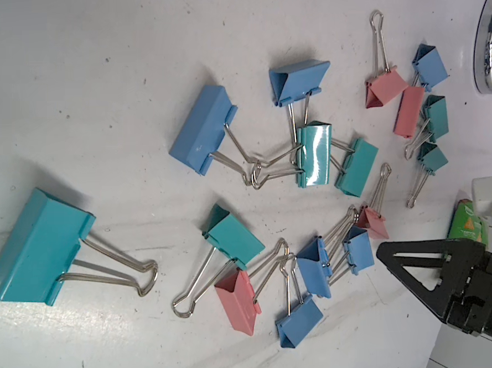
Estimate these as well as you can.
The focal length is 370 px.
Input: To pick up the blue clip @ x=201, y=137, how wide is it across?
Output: Approx. 28 mm
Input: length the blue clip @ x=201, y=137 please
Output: Approx. 52 mm
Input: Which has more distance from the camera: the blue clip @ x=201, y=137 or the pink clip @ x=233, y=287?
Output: The pink clip
